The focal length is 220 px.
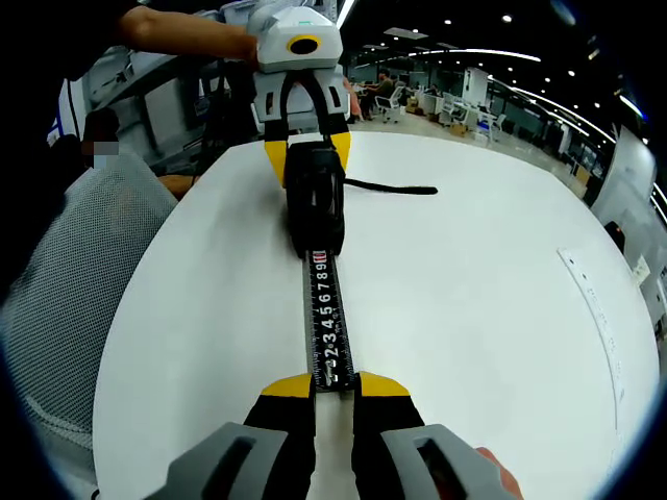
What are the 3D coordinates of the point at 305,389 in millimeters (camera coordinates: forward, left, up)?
(84, 13, -53)

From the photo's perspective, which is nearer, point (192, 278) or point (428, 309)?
point (428, 309)

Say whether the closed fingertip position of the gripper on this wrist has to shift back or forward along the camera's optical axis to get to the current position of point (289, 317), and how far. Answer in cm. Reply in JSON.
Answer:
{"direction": "forward", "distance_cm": 3.3}

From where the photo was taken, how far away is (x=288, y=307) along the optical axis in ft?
0.54

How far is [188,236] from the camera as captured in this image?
0.742 ft

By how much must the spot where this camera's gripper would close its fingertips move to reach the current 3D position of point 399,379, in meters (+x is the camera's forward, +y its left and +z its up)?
(0.000, -0.037, -0.012)

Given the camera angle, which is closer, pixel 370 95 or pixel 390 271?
pixel 390 271

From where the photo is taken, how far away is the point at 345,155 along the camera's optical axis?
196mm

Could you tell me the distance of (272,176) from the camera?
317mm

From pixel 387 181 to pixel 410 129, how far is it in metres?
3.62

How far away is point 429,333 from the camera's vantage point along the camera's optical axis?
14.6cm

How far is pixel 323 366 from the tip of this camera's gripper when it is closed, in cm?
1.3

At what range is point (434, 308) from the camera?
16.0 centimetres

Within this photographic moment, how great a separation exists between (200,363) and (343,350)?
4.20 inches

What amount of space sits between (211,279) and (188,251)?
6.4 centimetres

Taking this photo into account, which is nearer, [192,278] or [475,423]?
[475,423]

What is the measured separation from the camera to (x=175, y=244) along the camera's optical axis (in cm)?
21.9

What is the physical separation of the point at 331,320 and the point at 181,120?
2769 millimetres

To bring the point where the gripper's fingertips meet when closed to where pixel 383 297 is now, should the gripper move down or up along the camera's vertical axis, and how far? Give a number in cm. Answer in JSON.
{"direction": "up", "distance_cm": 3.7}

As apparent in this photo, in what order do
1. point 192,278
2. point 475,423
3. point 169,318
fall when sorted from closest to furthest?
point 475,423
point 169,318
point 192,278

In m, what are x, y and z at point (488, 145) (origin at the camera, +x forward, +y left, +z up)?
(2.788, -2.694, 2.132)

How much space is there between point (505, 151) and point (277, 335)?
14.948 ft

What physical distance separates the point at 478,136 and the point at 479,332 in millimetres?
4577

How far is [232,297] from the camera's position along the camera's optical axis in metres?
0.17

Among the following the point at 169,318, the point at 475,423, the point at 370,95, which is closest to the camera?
the point at 475,423

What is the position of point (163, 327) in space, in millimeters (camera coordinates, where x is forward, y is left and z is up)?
(145, 153, -55)

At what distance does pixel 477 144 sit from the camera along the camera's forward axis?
278.6cm
